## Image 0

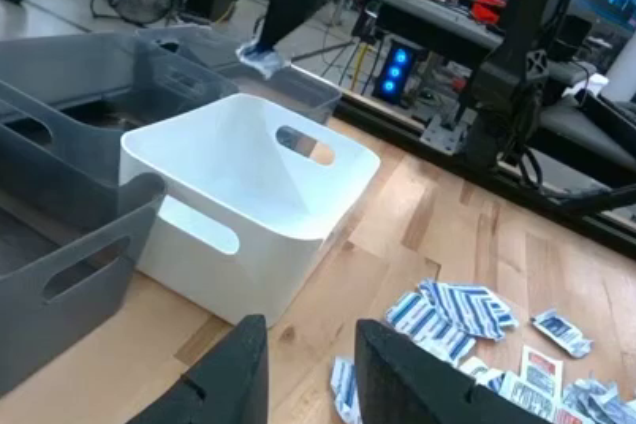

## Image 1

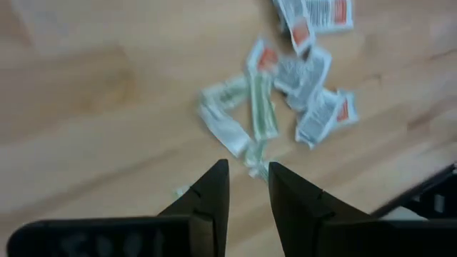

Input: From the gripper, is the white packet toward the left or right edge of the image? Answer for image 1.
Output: right
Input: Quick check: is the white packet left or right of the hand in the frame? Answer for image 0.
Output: right
